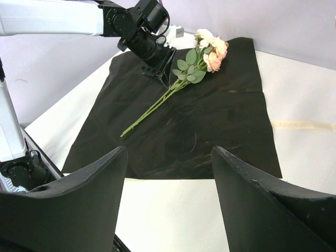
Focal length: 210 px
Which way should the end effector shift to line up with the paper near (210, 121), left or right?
right
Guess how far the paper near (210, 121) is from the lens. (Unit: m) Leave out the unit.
0.564
